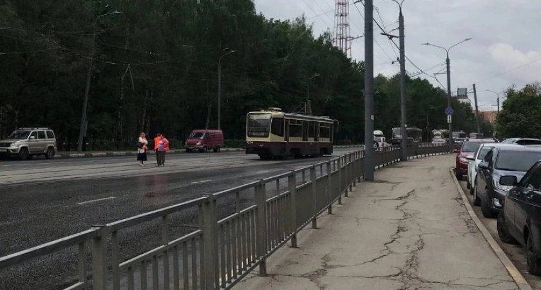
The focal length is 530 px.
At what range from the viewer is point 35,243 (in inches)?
293

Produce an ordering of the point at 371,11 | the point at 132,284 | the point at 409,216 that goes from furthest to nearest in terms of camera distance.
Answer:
the point at 371,11 > the point at 409,216 > the point at 132,284

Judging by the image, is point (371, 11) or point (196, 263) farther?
point (371, 11)

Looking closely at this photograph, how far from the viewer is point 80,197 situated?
1268cm

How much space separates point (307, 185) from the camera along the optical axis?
28.5 ft

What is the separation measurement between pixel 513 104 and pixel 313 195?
46.1 meters

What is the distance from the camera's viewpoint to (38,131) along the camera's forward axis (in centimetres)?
3241

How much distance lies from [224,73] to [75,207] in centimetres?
4937

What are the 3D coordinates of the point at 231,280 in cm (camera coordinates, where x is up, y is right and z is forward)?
(-130, -37, 507)

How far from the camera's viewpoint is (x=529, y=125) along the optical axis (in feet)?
157

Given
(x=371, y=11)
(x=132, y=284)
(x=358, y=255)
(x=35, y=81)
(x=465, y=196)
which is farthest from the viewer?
(x=35, y=81)

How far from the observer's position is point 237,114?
6575 cm

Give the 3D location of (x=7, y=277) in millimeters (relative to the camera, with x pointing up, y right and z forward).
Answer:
(-730, -1452, 2920)

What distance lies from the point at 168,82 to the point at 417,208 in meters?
40.8

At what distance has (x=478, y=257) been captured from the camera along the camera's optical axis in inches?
286

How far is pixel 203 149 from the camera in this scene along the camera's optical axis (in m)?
46.5

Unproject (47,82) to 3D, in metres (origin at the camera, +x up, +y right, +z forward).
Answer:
(4.69, -16.66, 39.50)

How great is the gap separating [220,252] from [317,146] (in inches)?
1288

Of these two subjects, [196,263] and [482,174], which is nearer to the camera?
[196,263]

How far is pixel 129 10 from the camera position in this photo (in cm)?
4594

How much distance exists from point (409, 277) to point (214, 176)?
1370cm

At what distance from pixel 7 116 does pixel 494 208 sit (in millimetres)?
39577

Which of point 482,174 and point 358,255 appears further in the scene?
point 482,174
